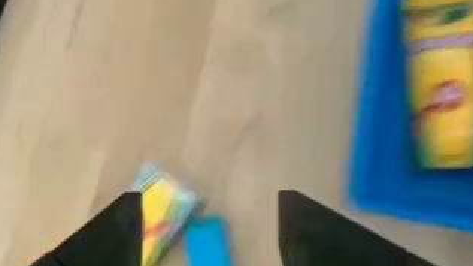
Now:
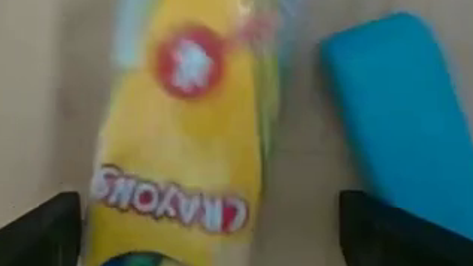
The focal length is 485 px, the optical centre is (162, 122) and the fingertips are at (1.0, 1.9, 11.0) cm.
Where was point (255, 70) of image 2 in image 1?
[154, 242]
